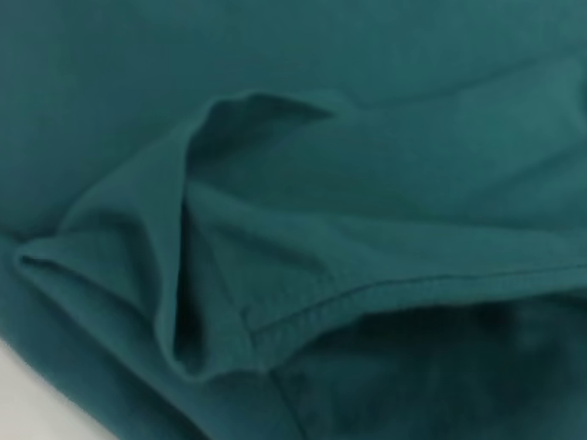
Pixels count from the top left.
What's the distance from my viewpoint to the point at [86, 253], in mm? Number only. 227
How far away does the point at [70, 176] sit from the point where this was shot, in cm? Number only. 25.4
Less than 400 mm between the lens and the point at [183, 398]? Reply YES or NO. YES
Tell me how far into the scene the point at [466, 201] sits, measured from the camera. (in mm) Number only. 278
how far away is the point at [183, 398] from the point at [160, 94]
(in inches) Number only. 4.2
